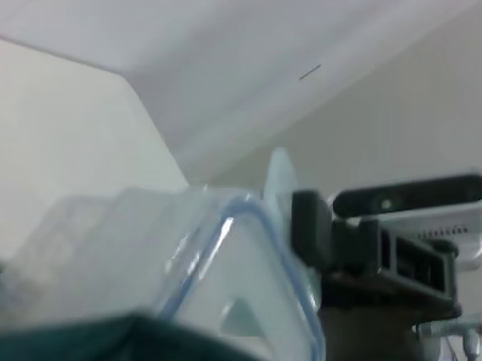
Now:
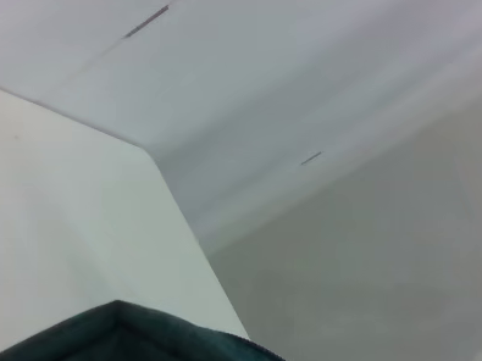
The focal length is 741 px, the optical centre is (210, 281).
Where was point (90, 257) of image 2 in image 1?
[51, 203]
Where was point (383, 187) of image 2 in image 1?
[385, 98]
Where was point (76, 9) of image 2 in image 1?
out of view
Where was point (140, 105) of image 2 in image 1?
[106, 28]
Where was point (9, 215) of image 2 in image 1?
out of view
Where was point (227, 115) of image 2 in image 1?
[206, 33]
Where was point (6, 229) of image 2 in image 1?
out of view
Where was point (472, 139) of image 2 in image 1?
[479, 43]
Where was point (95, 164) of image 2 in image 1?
[59, 96]
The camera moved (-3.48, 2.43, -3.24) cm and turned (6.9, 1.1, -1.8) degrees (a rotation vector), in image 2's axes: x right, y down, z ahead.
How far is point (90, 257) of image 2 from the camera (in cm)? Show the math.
In image 1: (51, 203)
Lens distortion: small
Corrected for the turn = (51, 203) rotated by (-6.9, -1.1, 1.8) degrees = (38, 287)
Shift in x = 38 − 90 = -52 px
Pixels from centre = 38 − 210 = -172 px
Depth = (focal length × move right − pixels from centre × move ahead) ÷ shift = (741 × (-3.48) − (-172) × (-3.24)) ÷ (-52) = (-2578.68 − 557.28) ÷ (-52) = -3135.96 ÷ (-52) = 60.3 cm
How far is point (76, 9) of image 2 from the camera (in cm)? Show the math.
In image 1: out of view, so can't triangulate
Estimated depth ≈ 55.6 cm
